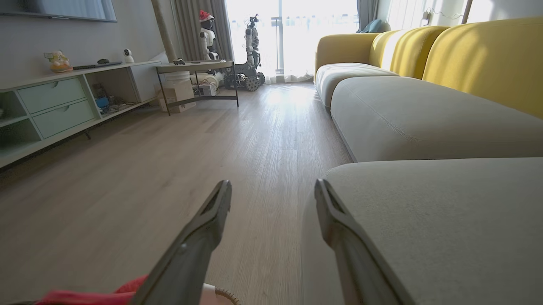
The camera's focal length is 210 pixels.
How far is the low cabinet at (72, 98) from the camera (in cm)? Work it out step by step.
Actual size ≈ 39.3 cm
Endpoints: (62, 73), (86, 129)
Apparent size = √((86 − 62)² + (129 − 73)²) = 61 px
Depth = focal length × actual size ÷ apparent size = 210 × 39.3 ÷ 61 = 135.3 cm
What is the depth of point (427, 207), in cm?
30.7
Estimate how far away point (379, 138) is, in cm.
72.0
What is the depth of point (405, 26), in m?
2.30
